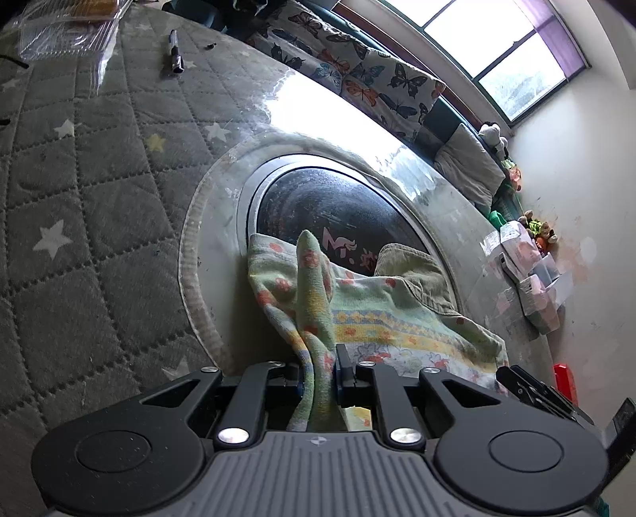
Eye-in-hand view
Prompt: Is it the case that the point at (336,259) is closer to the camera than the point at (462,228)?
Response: Yes.

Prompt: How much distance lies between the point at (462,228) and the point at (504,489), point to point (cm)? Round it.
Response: 50cm.

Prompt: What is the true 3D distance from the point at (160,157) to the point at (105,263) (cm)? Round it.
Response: 9cm.

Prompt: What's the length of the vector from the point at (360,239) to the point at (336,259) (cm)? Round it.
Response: 5cm.

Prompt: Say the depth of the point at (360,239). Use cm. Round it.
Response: 27cm.

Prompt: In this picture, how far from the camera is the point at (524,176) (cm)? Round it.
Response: 208cm.

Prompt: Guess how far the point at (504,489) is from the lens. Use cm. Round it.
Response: 4cm.

